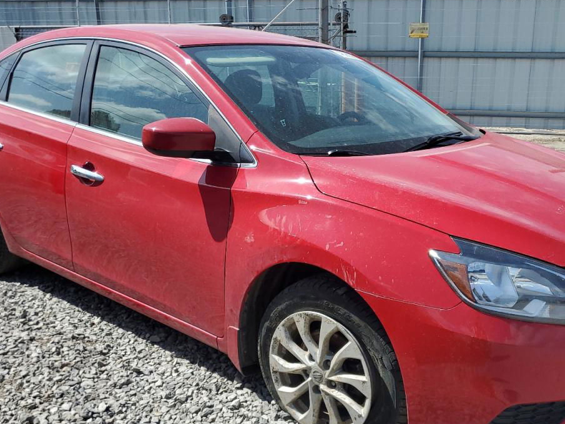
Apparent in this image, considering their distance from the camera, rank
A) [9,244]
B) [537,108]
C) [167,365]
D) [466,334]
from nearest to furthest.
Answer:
[466,334] → [167,365] → [9,244] → [537,108]

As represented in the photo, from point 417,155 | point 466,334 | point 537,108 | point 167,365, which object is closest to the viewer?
point 466,334

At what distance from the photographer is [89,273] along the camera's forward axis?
11.7 ft

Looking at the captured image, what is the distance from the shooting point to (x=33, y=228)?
3.88 metres

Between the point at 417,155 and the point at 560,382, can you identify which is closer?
the point at 560,382

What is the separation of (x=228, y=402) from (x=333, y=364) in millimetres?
696

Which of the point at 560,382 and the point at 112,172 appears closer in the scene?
the point at 560,382

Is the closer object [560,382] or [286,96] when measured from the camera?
[560,382]

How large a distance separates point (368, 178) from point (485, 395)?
0.88 metres

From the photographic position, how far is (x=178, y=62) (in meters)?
3.12

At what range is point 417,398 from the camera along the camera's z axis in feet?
7.50

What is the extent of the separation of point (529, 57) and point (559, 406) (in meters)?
13.0

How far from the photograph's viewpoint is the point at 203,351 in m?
3.49

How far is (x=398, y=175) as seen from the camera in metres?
2.52

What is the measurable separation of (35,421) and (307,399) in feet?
3.87

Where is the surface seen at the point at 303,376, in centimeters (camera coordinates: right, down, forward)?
(9, 69, 272)

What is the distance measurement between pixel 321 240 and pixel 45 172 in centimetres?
191

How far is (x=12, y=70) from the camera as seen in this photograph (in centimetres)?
425

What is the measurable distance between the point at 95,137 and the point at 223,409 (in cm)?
153

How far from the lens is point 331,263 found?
7.84 ft

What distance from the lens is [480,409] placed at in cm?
218

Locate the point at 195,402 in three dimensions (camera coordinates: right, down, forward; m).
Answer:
(-0.40, 0.88, 2.99)

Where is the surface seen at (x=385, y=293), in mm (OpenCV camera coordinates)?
(358, 284, 2256)
